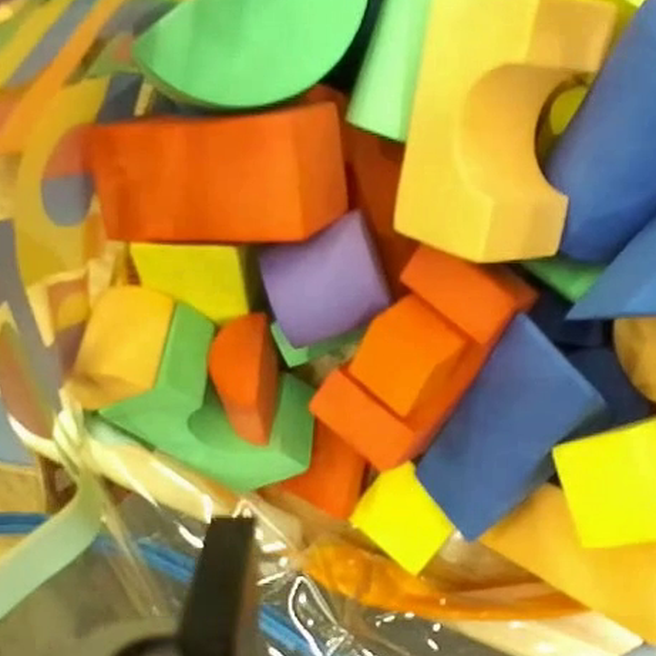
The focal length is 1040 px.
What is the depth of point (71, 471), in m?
0.326
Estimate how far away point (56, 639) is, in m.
0.315
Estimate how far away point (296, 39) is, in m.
0.316
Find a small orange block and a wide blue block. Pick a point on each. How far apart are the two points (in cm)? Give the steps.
Small orange block: pixel (244, 355), depth ≈ 36.8 cm
Wide blue block: pixel (528, 404), depth ≈ 34.7 cm
Offset in the image plane ≈ 9.9 cm
Depth offset = 36.8 - 34.7 = 2.1 cm
Total distance = √(offset in the image plane² + depth offset²) = √(9.9² + 2.1²) = 10.1 cm
